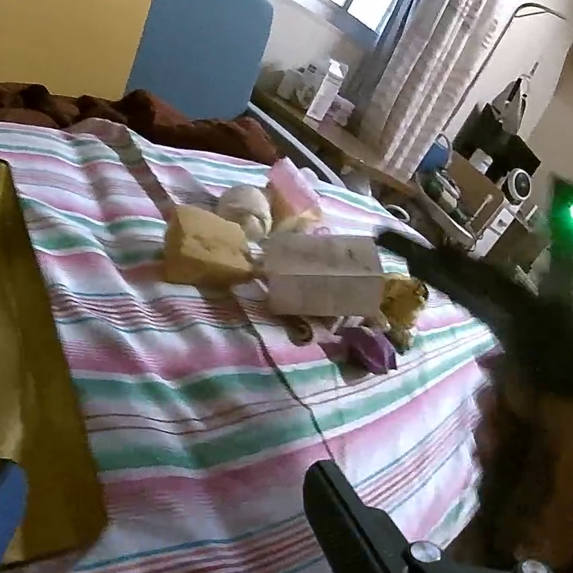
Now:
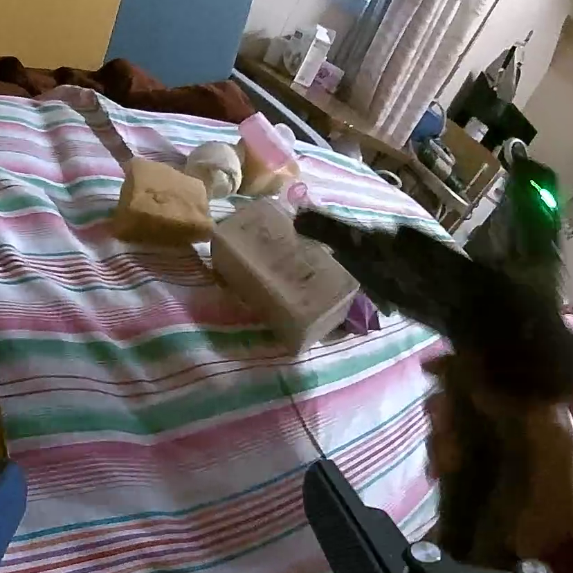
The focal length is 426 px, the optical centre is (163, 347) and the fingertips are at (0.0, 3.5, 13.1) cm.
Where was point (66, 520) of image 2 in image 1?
[130, 549]
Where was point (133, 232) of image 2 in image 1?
[180, 275]
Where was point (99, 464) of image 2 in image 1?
[157, 497]
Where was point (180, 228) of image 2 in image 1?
[227, 273]
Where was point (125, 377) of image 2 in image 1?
[177, 416]
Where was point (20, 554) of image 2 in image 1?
out of view
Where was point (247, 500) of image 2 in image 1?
[288, 528]
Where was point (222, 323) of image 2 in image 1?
[262, 365]
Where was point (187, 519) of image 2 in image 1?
[236, 546]
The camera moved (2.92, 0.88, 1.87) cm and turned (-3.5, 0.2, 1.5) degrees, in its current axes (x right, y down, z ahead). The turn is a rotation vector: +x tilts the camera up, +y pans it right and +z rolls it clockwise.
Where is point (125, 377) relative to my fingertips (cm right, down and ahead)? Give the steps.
Same point in image 1: (177, 416)
Lens distortion: small
With the camera's turn undone = (177, 416) rotated by (3.5, -0.2, -1.5) degrees = (177, 389)
Disparity in x = 177 − 125 = 52 px
Pixels from centre = 177 − 163 = 14 px
Depth = (focal length × move right − pixels from centre × move ahead) / disparity = (426 × 2.92 − 14 × 1.87) / 52 = (1243.92 − 26.18) / 52 = 1217.74 / 52 = 23.4 cm
Right of the camera = (x − centre x) × depth / focal length = (125 − 163) × 23.4 / 426 = -2.1 cm
Down from the camera = (y − centre y) × depth / focal length = (377 − 347) × 23.4 / 426 = 1.6 cm
From the fingertips = (right, down, depth) − fingertips = (-2.1, 1.6, 23.4) − (0.0, 3.5, 13.1) = (-2.1, -1.9, 10.3) cm
Between the fingers? no
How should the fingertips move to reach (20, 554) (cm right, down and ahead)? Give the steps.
Same point in image 1: out of view, so can't triangulate
Depth by eye ≈ 15.7 cm
Right of the camera ≈ -6.0 cm
Down from the camera ≈ 8.7 cm
From the fingertips = (right, down, depth) − fingertips = (-6.0, 8.7, 15.7) − (0.0, 3.5, 13.1) = (-6.0, 5.2, 2.6) cm
Between the fingers? no
